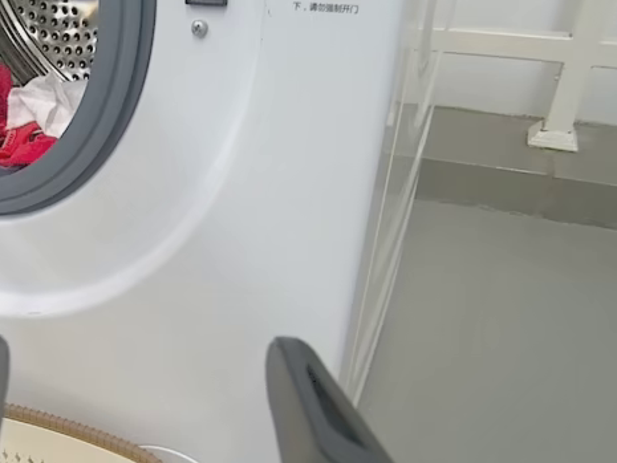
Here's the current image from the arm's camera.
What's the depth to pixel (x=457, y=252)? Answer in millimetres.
1020

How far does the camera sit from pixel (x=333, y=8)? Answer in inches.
12.2

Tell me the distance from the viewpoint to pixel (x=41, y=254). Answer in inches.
17.6

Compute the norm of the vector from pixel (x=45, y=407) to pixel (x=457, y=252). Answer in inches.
26.4

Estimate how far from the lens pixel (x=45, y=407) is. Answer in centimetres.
50.3

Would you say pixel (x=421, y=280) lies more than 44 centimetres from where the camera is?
Yes.

